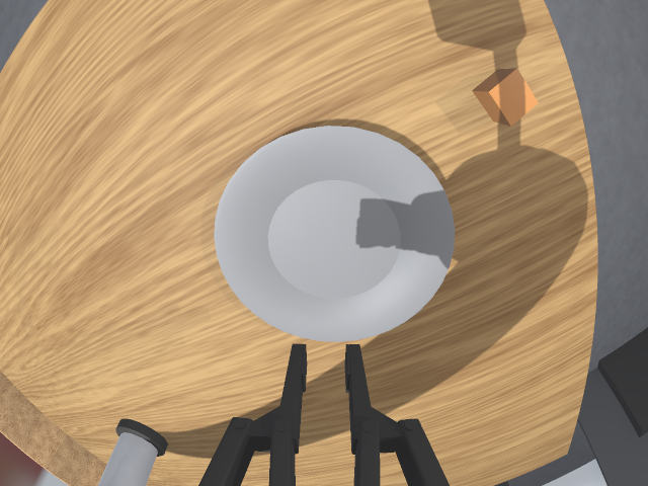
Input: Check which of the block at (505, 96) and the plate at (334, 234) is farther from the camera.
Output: plate
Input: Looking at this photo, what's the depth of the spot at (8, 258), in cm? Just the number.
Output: 25.5
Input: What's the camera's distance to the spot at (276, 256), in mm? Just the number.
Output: 229
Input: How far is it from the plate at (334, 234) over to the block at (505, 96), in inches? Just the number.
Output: 5.6
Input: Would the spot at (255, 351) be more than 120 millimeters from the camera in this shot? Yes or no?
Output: yes
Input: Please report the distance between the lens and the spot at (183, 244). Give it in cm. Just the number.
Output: 23.3
